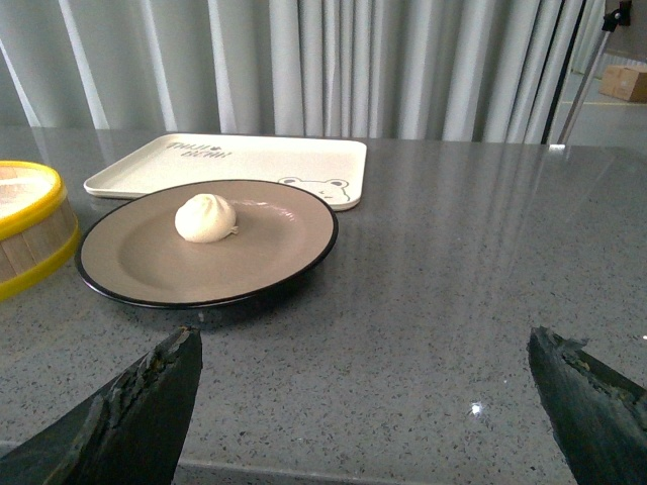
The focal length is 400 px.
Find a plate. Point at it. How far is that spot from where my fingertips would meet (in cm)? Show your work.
Where the fingertips would meet: at (355, 337), depth ~ 10.0 cm
Plate: at (133, 258), depth ~ 35.4 cm
Ahead = object depth - fingertip depth = 35.4 - 10.0 = 25.4 cm
Right of the fingertips ~ -17.6 cm
Down from the fingertips ~ -1.3 cm
Straight-line distance = sqrt(ahead**2 + right**2 + down**2) = sqrt(25.4**2 + (-17.6)**2 + (-1.3)**2) = 30.9 cm
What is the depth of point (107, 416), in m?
0.067
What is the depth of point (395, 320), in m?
0.329
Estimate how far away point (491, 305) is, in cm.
34.5
